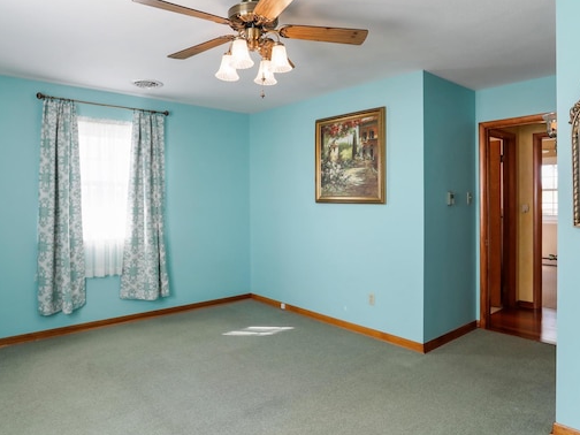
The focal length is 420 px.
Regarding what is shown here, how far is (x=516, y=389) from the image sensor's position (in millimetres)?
2971

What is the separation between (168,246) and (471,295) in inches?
134

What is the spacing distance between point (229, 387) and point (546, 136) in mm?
4573

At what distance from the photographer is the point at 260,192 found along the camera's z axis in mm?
5553

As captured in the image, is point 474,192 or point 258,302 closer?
point 474,192

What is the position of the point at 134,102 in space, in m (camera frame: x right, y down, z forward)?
(-1.74, -1.28, 4.63)

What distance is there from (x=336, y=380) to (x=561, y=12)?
109 inches

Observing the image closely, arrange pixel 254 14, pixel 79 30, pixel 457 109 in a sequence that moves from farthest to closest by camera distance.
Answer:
pixel 457 109, pixel 79 30, pixel 254 14

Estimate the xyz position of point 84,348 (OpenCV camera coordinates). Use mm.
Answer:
(-1883, 1195, 3865)

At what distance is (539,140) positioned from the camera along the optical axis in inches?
195

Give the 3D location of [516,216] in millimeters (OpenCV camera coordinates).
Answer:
(2856, -10, 5267)

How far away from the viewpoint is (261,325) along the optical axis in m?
4.54

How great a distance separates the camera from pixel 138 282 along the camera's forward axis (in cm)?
468

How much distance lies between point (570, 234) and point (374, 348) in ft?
6.63

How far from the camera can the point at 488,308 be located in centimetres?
439

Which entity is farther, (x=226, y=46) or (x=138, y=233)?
(x=138, y=233)

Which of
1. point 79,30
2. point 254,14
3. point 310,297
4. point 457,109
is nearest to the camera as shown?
point 254,14

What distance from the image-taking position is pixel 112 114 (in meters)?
4.50

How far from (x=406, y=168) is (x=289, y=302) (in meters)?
2.27

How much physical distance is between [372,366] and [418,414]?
2.53ft

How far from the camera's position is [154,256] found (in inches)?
185

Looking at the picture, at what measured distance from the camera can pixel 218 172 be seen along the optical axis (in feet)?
17.6

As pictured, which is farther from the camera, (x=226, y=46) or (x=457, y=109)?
(x=457, y=109)
